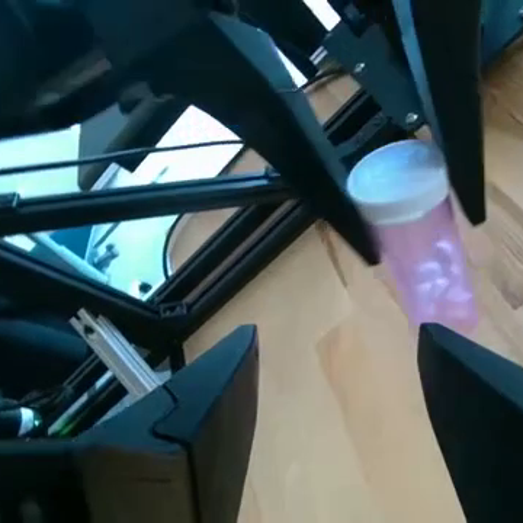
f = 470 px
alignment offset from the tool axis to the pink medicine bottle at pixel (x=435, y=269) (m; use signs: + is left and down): -0.028, -0.006
